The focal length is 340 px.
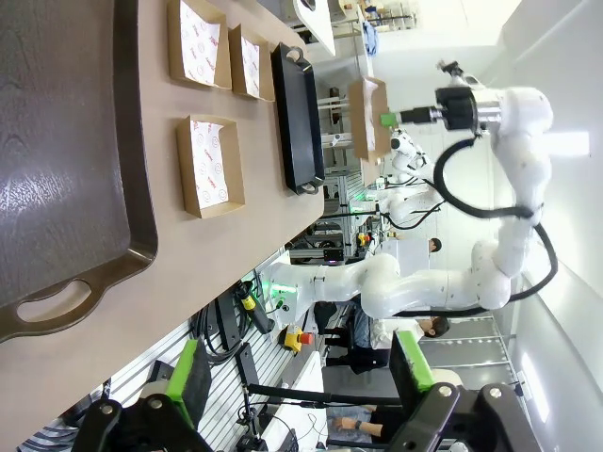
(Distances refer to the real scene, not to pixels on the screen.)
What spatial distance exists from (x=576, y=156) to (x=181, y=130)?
3013 mm

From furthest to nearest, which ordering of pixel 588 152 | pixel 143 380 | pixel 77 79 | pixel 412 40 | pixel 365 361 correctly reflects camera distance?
pixel 412 40 → pixel 365 361 → pixel 588 152 → pixel 143 380 → pixel 77 79

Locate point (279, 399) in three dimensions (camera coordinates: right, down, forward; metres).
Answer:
(-0.072, 0.552, 1.020)

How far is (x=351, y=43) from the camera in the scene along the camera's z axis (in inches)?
157.11

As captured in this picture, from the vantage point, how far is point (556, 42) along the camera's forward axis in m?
2.005

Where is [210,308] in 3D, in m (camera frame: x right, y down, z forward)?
(-0.208, 0.179, 0.751)

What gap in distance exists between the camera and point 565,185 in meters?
2.367

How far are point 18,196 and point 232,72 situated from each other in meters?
0.465

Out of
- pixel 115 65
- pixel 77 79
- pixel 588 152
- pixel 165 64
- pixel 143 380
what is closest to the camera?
pixel 77 79

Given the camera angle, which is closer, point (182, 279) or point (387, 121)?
point (182, 279)

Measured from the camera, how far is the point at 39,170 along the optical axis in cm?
23.9

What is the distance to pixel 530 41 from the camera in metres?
2.507

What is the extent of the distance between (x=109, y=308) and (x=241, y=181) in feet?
1.026

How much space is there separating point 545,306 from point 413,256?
176.5 centimetres

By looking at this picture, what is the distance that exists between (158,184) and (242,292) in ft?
1.627

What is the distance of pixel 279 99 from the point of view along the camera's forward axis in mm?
785

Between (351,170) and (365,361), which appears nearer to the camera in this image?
(351,170)

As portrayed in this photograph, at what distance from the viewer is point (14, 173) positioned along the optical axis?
0.702 ft

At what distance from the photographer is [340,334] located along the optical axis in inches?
135.33

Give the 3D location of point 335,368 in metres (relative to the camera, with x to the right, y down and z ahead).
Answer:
(0.401, 1.608, 3.743)

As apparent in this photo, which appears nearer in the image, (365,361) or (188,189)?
(188,189)

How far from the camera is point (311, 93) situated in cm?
100.0

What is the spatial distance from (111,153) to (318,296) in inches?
32.01
